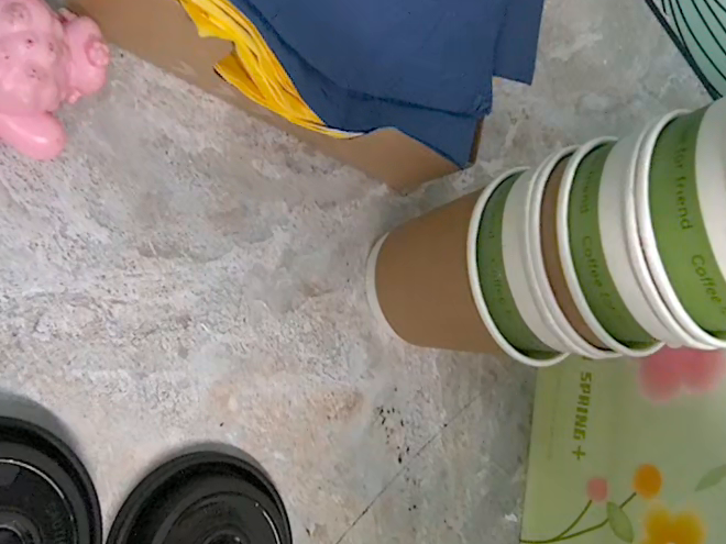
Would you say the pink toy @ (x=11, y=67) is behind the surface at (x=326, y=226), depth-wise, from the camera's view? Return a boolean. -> False
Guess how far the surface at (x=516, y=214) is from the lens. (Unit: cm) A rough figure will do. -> 32 centimeters.
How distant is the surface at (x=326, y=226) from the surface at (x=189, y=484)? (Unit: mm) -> 143 millimeters.
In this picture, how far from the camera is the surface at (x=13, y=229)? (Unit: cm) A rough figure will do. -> 29 centimeters.
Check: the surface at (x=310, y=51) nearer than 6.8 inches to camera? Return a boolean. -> False
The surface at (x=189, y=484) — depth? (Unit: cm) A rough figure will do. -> 31 centimeters.
